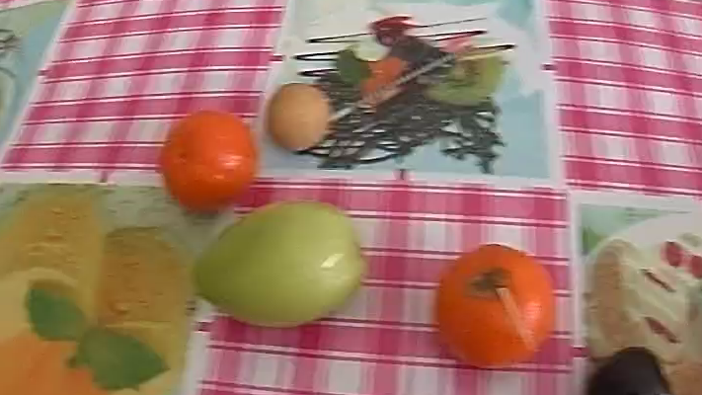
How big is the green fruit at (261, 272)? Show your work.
Actual size ≈ 5.2 cm
Endpoints: (199, 293), (358, 240)
Size in pixels = √((358 − 199)² + (293 − 240)²) = 168 px
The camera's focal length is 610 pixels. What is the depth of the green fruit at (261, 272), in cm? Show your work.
Distance from the camera = focal length × actual size ÷ size in pixels = 610 × 5.2 ÷ 168 = 18.9 cm
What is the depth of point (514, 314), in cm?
16.9
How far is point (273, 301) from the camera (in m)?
0.180
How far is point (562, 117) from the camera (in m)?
0.234
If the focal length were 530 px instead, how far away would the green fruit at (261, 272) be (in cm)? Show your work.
Distance from the camera = focal length × actual size ÷ size in pixels = 530 × 5.2 ÷ 168 = 16.4 cm
